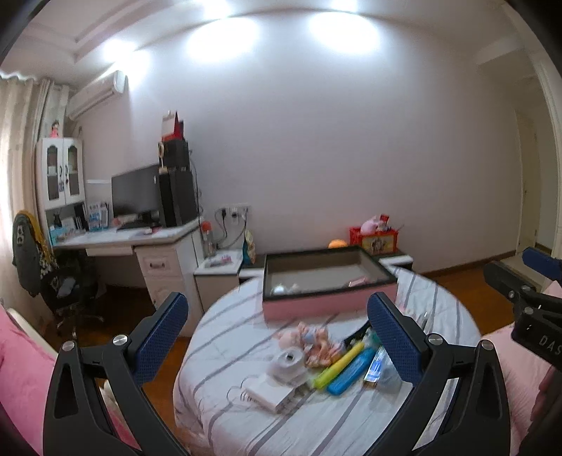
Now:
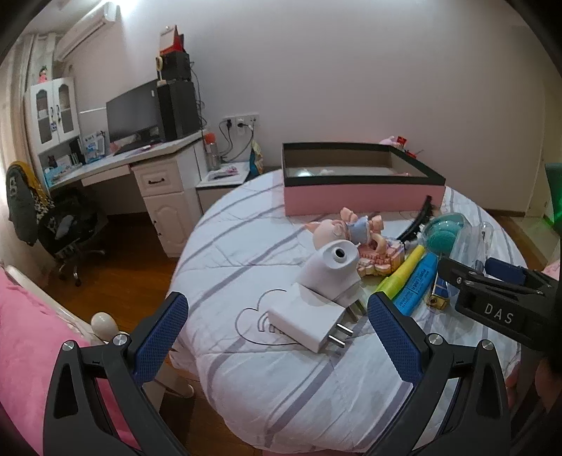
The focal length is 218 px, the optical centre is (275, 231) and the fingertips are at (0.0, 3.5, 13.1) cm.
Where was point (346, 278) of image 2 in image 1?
[295, 371]
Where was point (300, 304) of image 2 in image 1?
[266, 385]
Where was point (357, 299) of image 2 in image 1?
[304, 382]
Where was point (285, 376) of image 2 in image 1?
[255, 425]
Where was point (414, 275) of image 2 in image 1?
[350, 365]
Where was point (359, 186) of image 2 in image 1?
[320, 298]
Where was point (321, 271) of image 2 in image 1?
[277, 368]
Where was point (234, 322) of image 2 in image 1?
[226, 394]
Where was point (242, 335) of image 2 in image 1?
[230, 402]
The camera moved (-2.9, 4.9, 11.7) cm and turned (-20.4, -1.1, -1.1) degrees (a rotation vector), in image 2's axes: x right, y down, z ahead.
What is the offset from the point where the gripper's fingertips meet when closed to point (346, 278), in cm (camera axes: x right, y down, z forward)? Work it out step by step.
Match in image 1: (295, 371)
Lens distortion: noticeable, but triangulation still works here
With the camera's turn undone = (295, 371) rotated by (20.4, 1.1, 1.1) degrees = (295, 279)
Disparity in x = 295 - 346 = -51 px
Pixels from centre = 295 - 275 = 20 px
Depth = (focal length * move right - pixels from centre * move ahead) / disparity = (218 * (-2.9) - 20 * 11.7) / (-51) = (-632.2 - 234) / (-51) = -866.2 / (-51) = 17.0 cm
Right of the camera ≈ 5.9 cm
Down from the camera ≈ 3.9 cm
Offset = (right, down, depth) - fingertips = (5.9, 3.9, 17.0) - (0.0, 3.5, 13.1) = (5.9, 0.4, 3.9) cm
Between the fingers? no
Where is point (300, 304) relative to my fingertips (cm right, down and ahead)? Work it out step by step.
Match in image 1: (266, 385)
Lens distortion: too large to triangulate
Depth by eye ≈ 15.8 cm
Right of the camera ≈ 1.9 cm
Down from the camera ≈ 5.6 cm
Offset = (right, down, depth) - fingertips = (1.9, 5.6, 15.8) - (0.0, 3.5, 13.1) = (1.9, 2.1, 2.7) cm
Between the fingers? no
